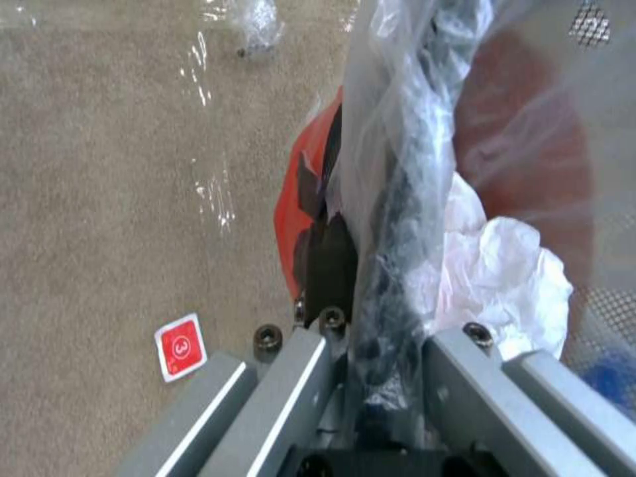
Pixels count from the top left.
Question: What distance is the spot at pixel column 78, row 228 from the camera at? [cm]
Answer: That's 36.7 cm.

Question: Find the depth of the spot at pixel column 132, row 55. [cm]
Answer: 40.7 cm from the camera.

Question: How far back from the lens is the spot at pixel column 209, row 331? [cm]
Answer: The spot at pixel column 209, row 331 sits about 40.3 cm away.

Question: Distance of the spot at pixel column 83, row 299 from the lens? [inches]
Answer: Roughly 14.2 in from the viewpoint.

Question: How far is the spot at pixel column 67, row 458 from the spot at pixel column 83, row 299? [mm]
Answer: About 125 mm.

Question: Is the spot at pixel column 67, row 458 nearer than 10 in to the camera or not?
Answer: nope

